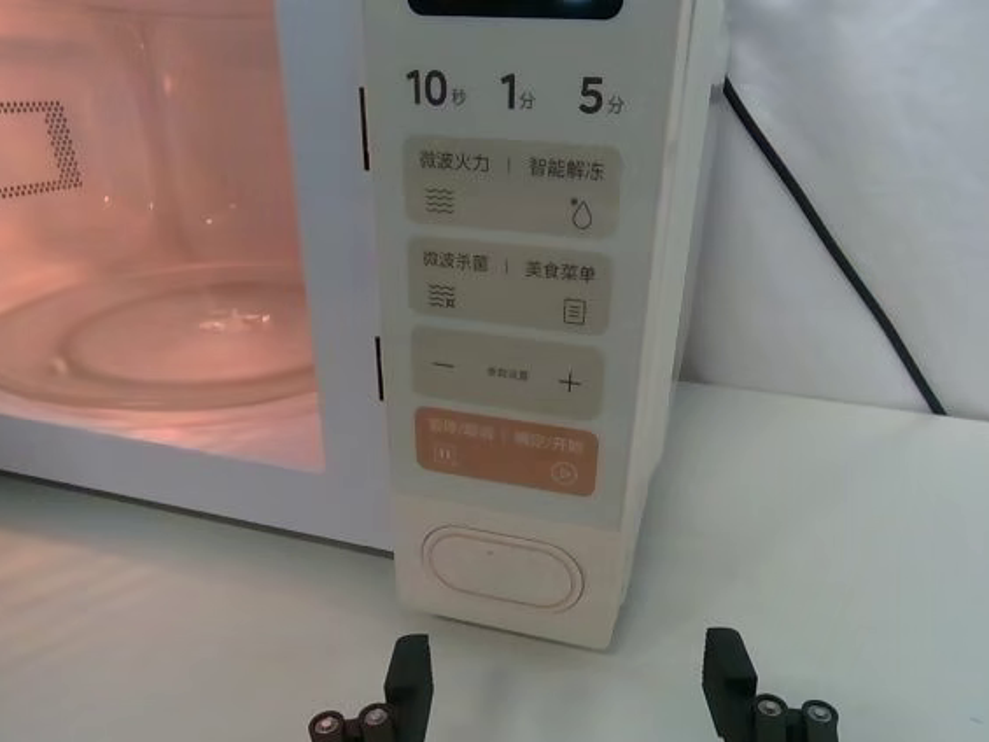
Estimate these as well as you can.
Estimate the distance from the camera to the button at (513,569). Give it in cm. ~23.4cm
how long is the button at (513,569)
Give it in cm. ~5.6cm
